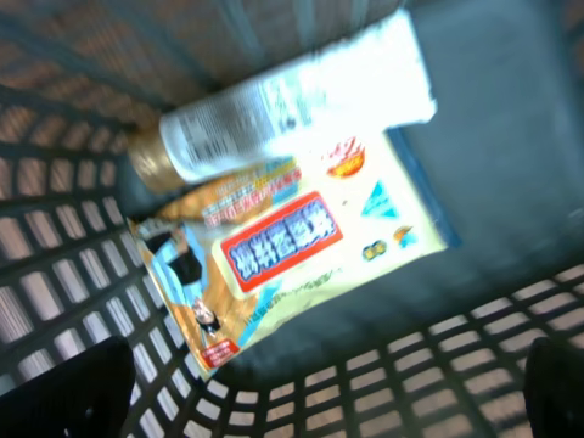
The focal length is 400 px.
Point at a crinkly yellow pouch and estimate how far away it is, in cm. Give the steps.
Location: (295, 229)
Opposite edges: (167, 302), (417, 168)
Span in pixels = √((417 − 167)² + (302 − 168)²) = 284 px
True span ≈ 20.8 cm
Distance from the camera = focal length × true span ÷ span in pixels = 400 × 20.8 ÷ 284 = 29.3 cm
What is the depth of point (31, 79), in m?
0.170
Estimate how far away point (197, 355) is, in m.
0.298
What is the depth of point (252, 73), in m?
0.266
